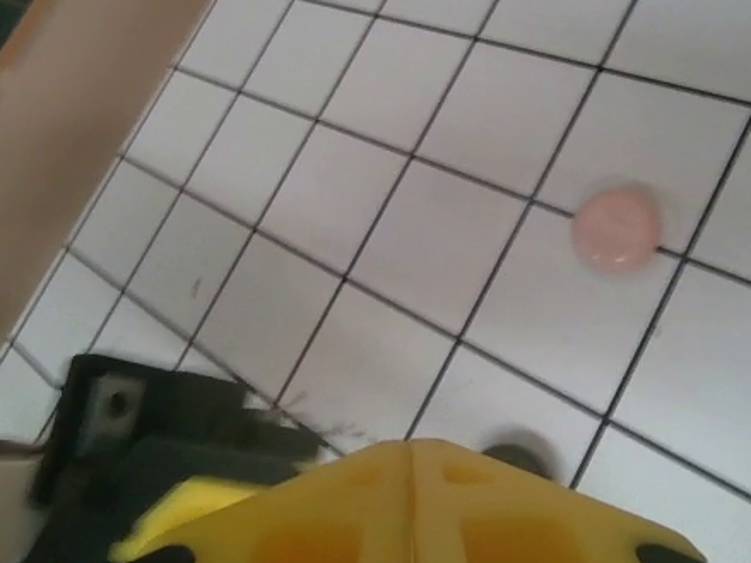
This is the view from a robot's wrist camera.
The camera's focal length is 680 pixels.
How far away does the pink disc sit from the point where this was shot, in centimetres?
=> 38
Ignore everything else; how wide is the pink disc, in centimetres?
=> 5
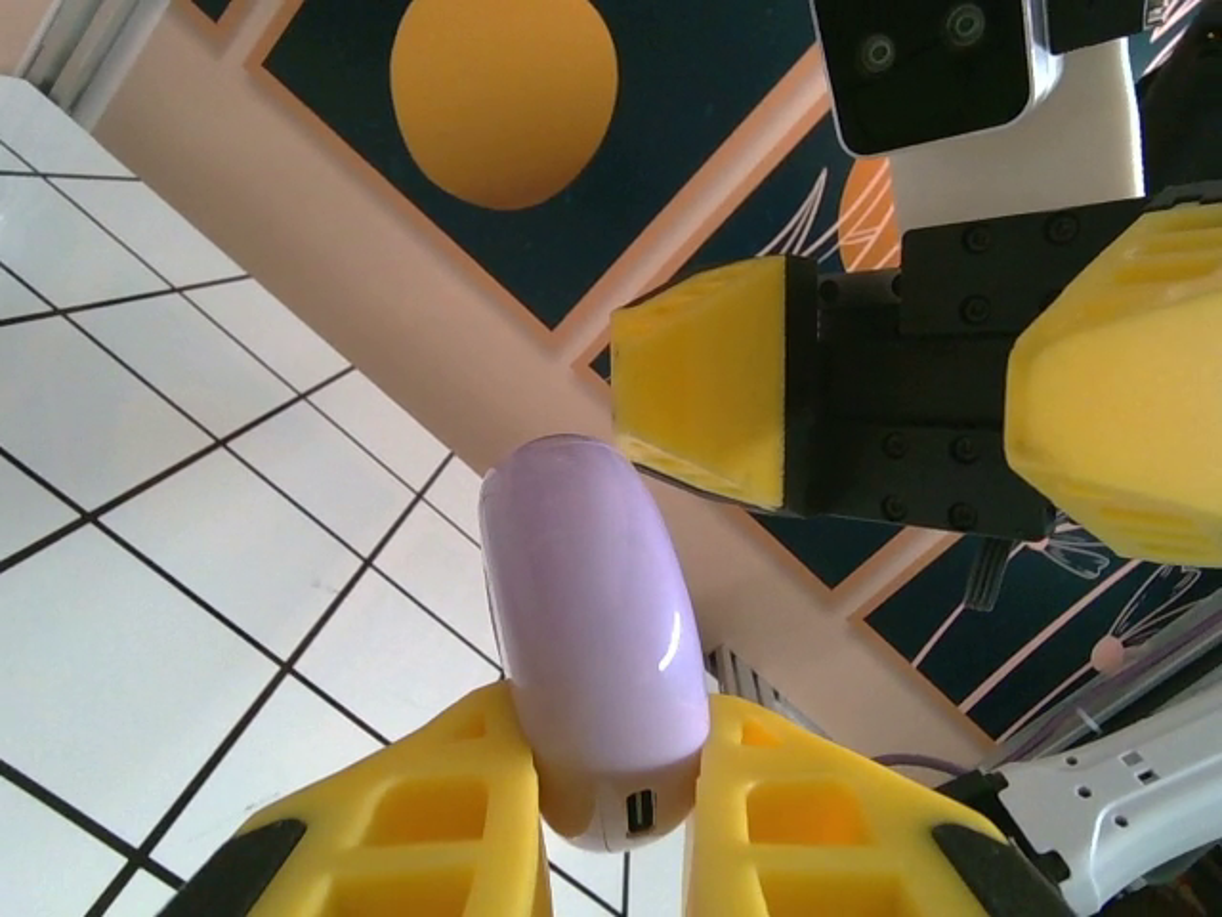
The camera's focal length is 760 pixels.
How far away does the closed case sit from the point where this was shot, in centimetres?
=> 7
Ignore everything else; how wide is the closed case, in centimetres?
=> 2
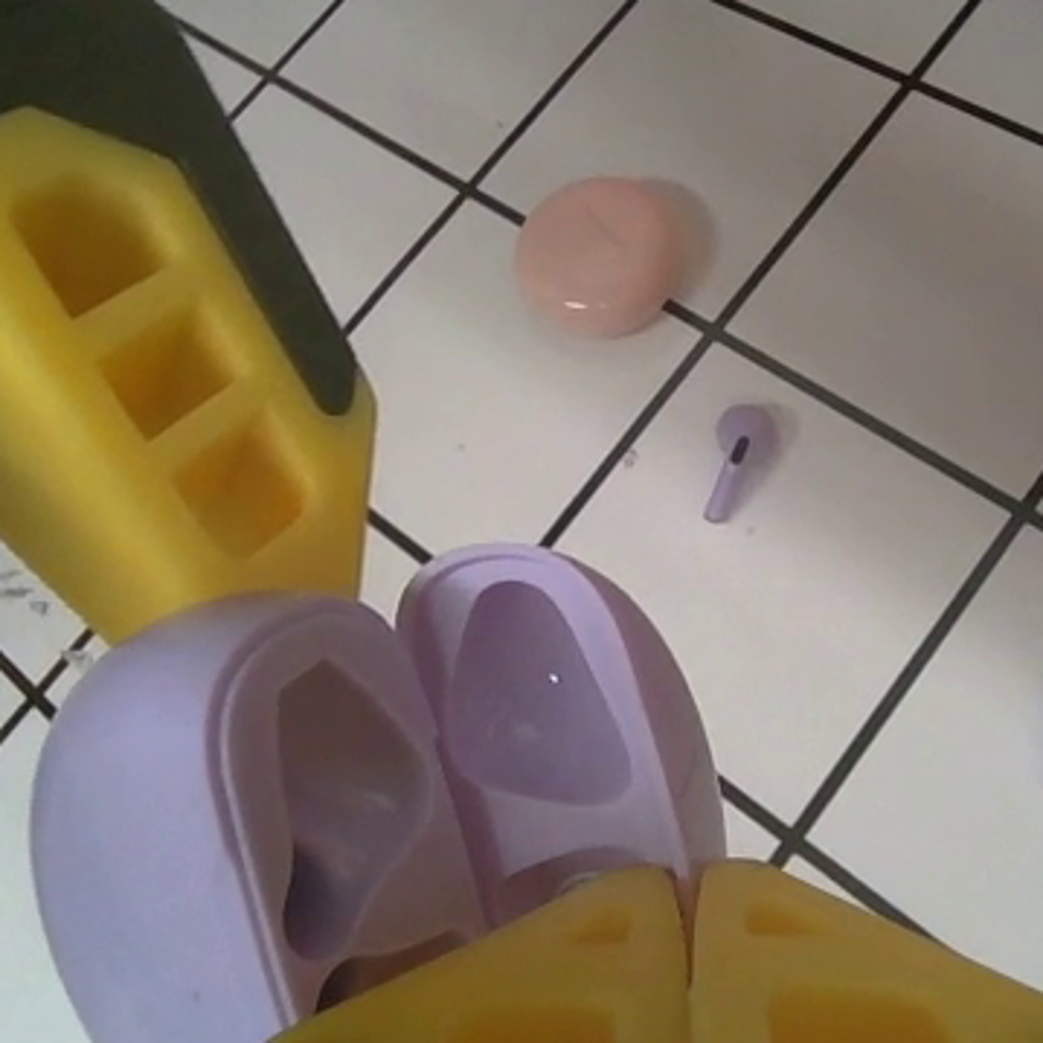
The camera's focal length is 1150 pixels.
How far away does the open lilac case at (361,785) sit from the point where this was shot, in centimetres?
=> 8
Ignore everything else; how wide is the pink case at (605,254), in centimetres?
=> 5
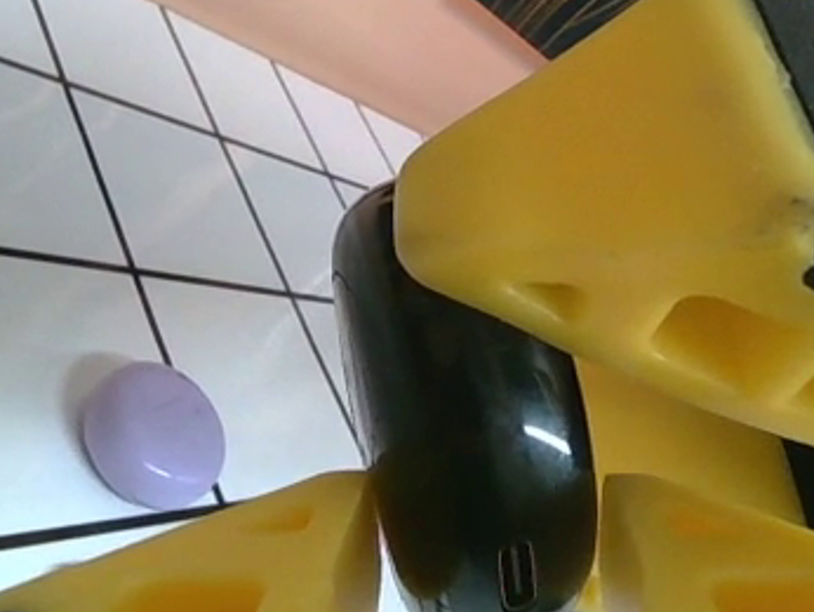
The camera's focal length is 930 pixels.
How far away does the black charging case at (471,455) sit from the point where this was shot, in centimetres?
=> 8
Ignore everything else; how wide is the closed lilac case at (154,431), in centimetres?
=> 5
